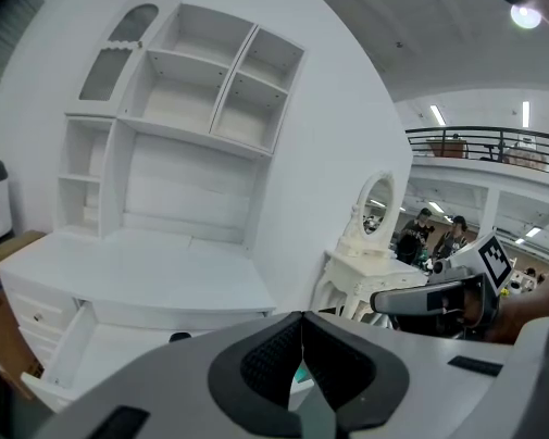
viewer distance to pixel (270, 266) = 113.2 cm
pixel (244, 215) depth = 99.7 cm
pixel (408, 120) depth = 376.1 cm
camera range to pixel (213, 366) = 4.8 cm
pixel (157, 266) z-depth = 54.4 cm
